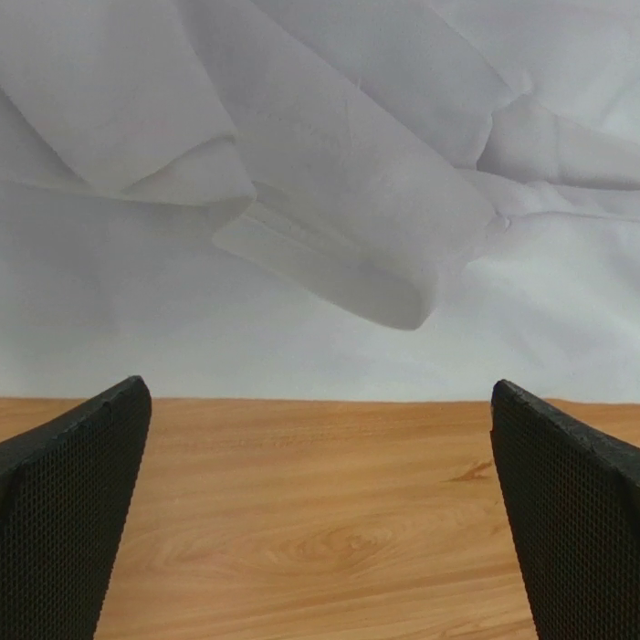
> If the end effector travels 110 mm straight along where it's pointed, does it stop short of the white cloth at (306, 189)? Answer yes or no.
No.
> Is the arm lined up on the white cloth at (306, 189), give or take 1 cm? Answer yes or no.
No.
